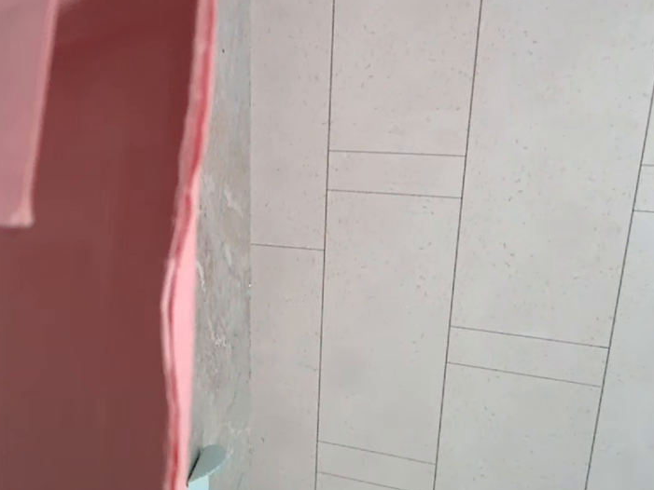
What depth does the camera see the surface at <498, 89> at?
roughly 23.9 inches
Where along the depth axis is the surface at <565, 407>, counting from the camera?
roughly 27.5 inches
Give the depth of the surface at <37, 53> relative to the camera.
roughly 2.3 inches
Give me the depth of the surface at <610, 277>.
roughly 25.7 inches
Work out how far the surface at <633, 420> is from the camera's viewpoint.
roughly 27.4 inches
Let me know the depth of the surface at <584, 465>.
roughly 28.2 inches
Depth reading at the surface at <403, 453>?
roughly 28.9 inches
